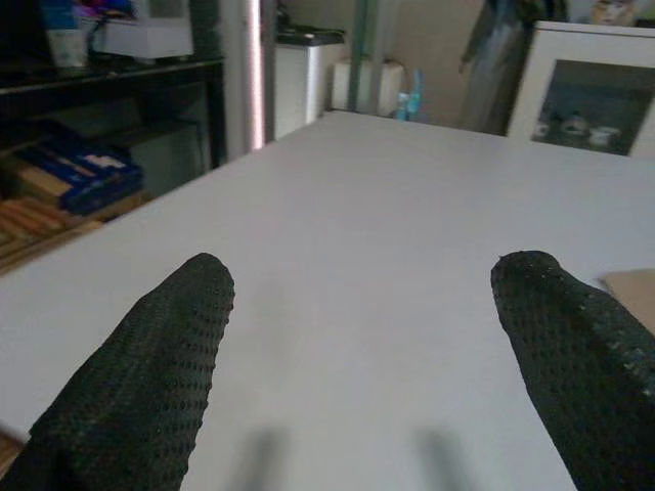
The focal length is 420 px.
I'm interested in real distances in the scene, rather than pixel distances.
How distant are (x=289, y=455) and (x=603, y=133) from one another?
3.571 feet

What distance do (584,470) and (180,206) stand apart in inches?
13.80

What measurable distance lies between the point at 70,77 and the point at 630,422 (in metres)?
0.991

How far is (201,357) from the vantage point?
7.9 centimetres

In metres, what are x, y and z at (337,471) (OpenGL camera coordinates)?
(0.001, -0.088, -0.160)

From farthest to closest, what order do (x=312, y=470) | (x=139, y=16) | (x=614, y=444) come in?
1. (x=139, y=16)
2. (x=312, y=470)
3. (x=614, y=444)

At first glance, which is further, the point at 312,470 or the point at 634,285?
the point at 634,285

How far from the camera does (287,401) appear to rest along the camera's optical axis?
18.6cm

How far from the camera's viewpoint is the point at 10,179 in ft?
2.559

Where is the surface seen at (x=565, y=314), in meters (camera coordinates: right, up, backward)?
(0.041, -0.012, -0.073)

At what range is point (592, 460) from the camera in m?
0.065

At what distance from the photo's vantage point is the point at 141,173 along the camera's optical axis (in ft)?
2.907

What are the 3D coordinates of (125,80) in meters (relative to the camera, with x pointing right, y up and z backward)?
(-0.448, 0.355, -0.879)

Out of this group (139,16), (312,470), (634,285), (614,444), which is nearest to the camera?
(614,444)

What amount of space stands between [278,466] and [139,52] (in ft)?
3.276

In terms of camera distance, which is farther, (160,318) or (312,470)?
(312,470)

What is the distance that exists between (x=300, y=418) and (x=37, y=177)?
0.839 meters

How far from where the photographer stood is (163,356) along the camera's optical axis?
0.213 ft

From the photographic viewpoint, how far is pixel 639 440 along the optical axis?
0.057m

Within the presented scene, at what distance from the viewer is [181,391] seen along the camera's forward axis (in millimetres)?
70

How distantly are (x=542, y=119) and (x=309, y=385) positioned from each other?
101.5 cm

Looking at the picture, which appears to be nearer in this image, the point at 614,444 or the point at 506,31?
the point at 614,444

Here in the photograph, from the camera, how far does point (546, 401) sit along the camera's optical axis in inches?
3.09
